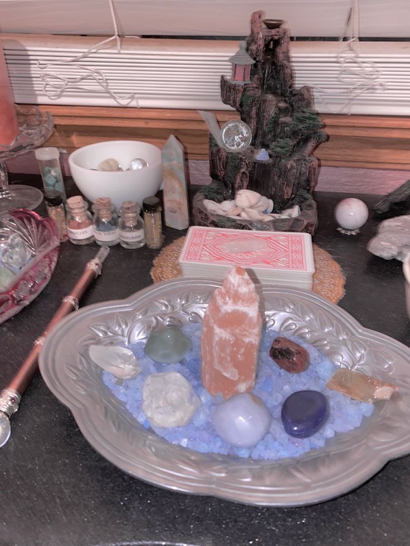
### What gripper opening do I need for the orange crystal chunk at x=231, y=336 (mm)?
33 mm

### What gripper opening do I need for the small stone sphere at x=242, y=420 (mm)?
32 mm

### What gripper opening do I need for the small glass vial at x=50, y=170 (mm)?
18 mm

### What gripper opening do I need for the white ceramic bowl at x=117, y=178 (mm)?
76 mm

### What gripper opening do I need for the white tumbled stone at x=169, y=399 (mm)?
31 mm

